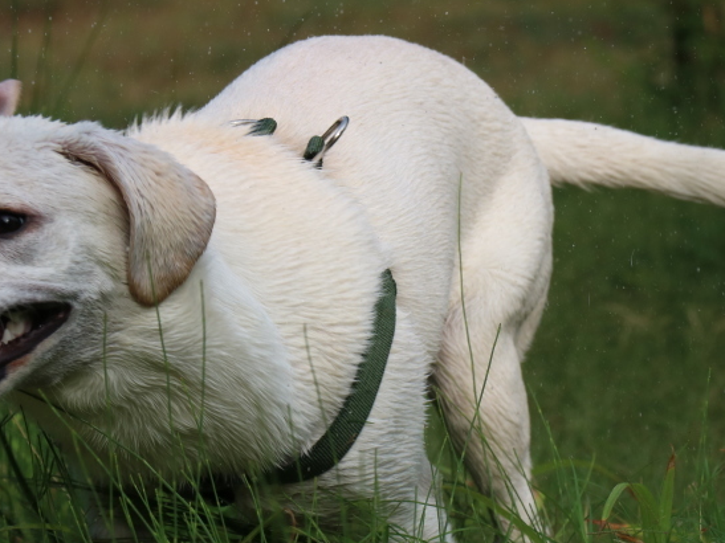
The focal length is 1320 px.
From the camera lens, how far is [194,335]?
8.05ft

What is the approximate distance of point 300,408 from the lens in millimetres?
2596

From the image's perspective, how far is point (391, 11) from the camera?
13972 millimetres

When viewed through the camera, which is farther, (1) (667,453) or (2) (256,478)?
(1) (667,453)

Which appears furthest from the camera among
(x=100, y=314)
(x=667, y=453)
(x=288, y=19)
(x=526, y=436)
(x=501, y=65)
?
(x=288, y=19)

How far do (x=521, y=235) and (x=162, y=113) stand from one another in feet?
3.16

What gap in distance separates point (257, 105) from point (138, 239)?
913mm

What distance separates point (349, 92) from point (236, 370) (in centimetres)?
94

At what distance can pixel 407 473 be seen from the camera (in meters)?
2.79

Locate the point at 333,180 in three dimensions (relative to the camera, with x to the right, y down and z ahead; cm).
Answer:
(-6, -20, 294)

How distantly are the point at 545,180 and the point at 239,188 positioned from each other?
1.15 meters

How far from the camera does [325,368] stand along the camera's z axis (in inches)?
104

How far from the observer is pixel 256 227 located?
2.70m

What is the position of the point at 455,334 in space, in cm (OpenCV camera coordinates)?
(22, 15, 320)

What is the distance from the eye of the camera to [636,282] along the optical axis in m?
6.07

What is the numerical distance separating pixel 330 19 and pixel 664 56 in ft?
20.2

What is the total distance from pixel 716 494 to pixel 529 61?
9006 millimetres

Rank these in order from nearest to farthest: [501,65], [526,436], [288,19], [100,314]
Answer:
[100,314] → [526,436] → [501,65] → [288,19]

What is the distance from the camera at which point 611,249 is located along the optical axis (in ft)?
21.0

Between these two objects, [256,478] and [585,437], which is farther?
[585,437]

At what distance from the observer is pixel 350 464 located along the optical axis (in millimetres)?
2660

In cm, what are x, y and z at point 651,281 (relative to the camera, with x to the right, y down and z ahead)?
(132, 5, 604)

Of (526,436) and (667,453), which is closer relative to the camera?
(526,436)
